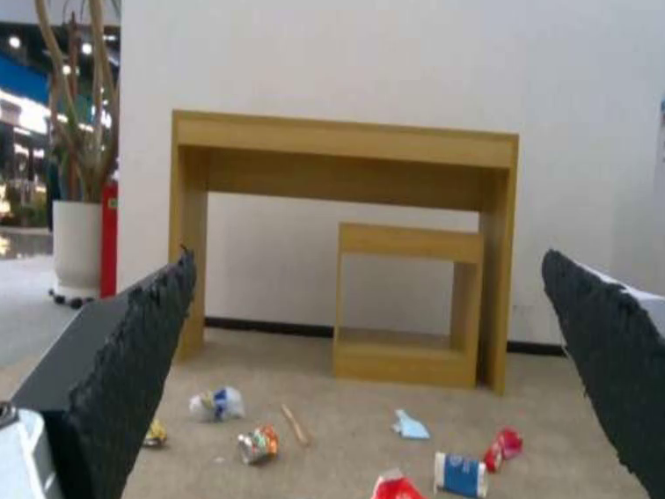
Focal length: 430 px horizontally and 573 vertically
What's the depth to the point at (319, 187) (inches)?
Somewhere near 75.8 in.
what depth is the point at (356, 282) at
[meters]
Roughly 2.206 m.
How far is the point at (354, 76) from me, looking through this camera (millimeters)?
2184 mm or so.
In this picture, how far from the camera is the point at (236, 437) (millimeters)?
Maybe 1150 mm.
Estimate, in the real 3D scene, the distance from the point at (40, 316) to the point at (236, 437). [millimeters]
roughly 1636 mm
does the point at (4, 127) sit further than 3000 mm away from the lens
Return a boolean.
True
